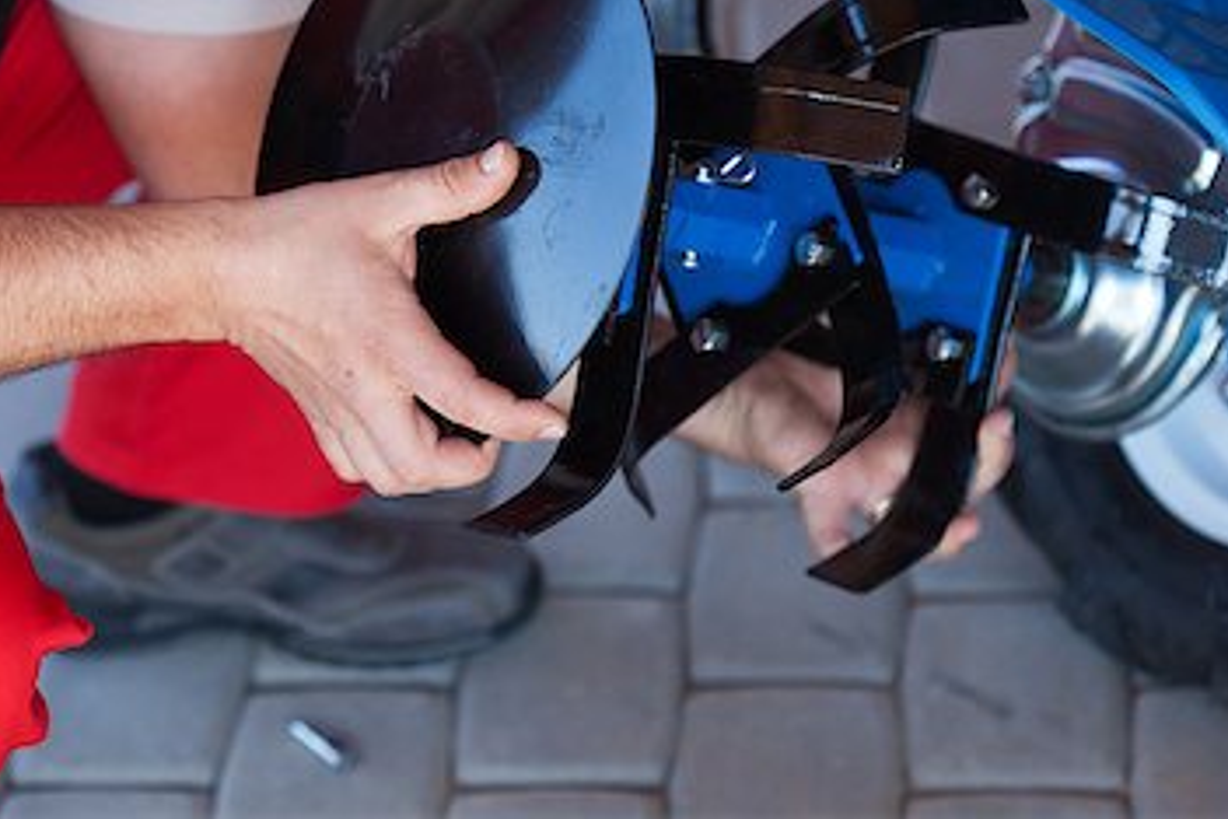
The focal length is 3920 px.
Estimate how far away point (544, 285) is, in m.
1.70
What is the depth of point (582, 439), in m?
1.73
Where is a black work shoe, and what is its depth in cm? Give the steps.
Pixel: (278, 579)
Opposite edges: (26, 537), (537, 600)
Size in pixels = √((537 − 26)² + (600 − 537)²) = 515 px
True size ≈ 29.0 cm
Depth = focal length × true size / size in pixels = 3920 × 29.0 / 515 = 220.7 cm
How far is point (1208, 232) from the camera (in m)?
1.82
